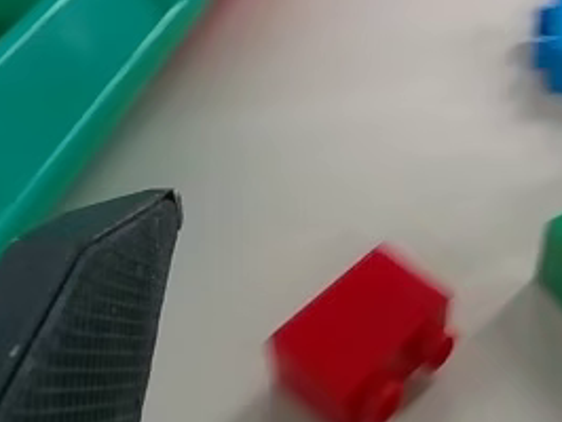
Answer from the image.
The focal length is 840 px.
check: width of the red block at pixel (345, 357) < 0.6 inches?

no

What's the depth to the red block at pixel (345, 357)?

15.1 centimeters

